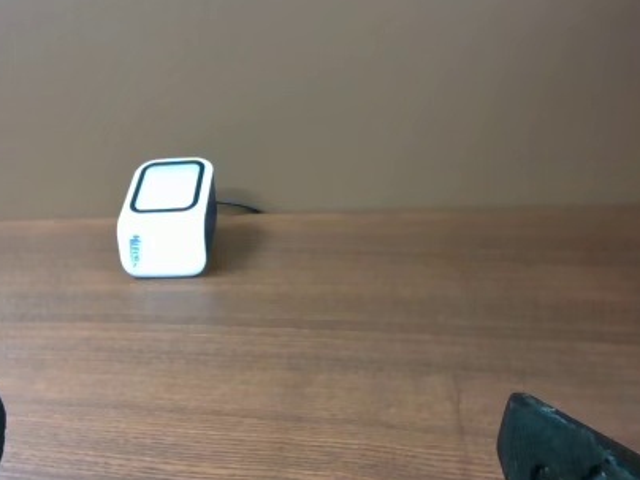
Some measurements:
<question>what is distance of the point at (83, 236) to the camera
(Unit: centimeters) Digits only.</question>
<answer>60.0</answer>
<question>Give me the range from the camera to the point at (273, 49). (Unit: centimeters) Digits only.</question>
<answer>54.8</answer>
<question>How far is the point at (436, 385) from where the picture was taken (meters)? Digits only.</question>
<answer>0.369</answer>
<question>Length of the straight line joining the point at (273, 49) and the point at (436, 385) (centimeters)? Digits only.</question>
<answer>37.7</answer>
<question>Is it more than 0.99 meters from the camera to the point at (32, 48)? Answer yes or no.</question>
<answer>No</answer>
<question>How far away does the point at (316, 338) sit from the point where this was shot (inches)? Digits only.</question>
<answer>16.5</answer>
